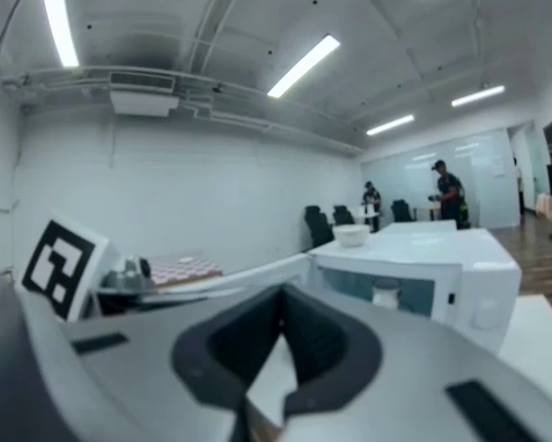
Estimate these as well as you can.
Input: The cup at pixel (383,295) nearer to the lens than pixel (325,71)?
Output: yes
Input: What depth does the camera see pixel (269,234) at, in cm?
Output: about 352.6 centimetres
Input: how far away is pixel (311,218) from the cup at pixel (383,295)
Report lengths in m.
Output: about 2.924 metres
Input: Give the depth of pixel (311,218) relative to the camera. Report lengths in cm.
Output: about 327.3 centimetres
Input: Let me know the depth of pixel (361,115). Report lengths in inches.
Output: about 161.7 inches
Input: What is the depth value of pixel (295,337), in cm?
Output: about 9.5 centimetres
